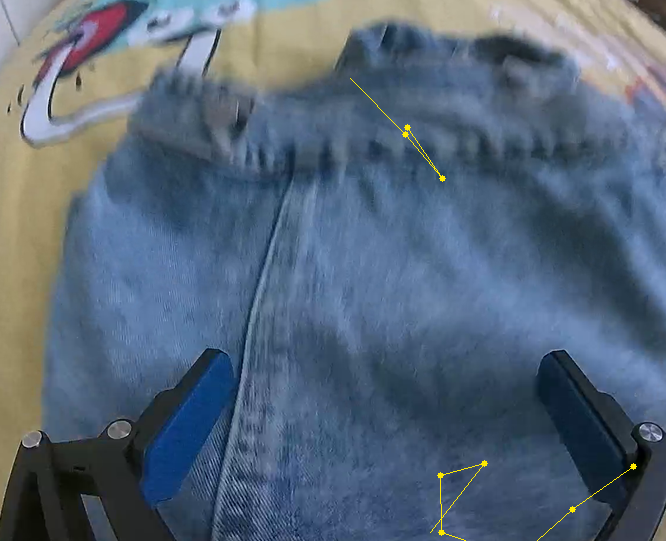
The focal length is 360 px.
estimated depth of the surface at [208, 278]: 14.7 cm
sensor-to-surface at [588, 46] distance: 26.5 cm
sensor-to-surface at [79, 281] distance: 13.5 cm
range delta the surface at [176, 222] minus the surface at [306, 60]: -8.2 cm
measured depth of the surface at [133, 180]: 15.5 cm
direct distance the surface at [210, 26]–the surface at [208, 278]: 28.0 cm
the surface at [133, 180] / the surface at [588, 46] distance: 43.9 cm
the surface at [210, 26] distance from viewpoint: 28.0 cm
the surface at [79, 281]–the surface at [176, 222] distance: 5.5 cm
